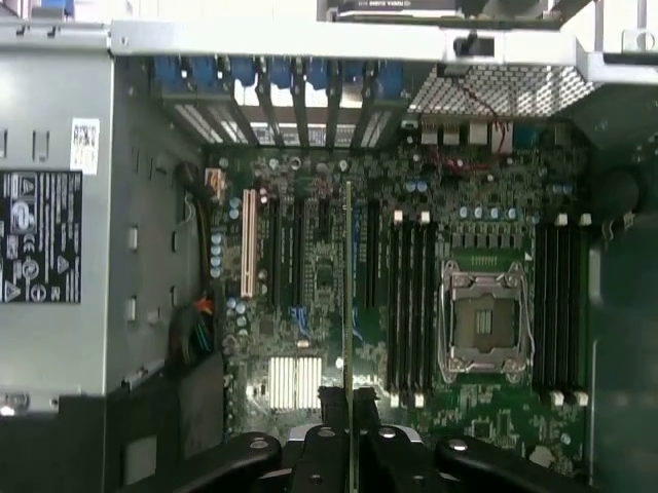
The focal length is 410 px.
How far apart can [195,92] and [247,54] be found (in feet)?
0.18

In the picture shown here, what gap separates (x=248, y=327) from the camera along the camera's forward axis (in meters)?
0.34

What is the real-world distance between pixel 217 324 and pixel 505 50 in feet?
0.86

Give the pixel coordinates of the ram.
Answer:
(348,289)

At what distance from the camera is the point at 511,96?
267 mm

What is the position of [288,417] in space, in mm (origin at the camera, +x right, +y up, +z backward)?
(-33, -139, -337)

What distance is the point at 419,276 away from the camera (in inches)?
13.35

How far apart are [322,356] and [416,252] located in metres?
0.12

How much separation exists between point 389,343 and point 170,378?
176 millimetres

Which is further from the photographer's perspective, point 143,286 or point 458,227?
point 458,227

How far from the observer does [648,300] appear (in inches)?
11.17

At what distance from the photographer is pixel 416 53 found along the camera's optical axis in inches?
7.54

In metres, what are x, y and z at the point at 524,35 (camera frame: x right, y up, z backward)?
(0.095, 0.104, -0.193)

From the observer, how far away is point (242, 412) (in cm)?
33.7

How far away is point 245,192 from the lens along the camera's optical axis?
325mm

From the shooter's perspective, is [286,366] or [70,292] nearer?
[70,292]

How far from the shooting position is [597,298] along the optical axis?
0.34 meters

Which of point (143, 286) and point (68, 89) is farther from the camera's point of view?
point (143, 286)
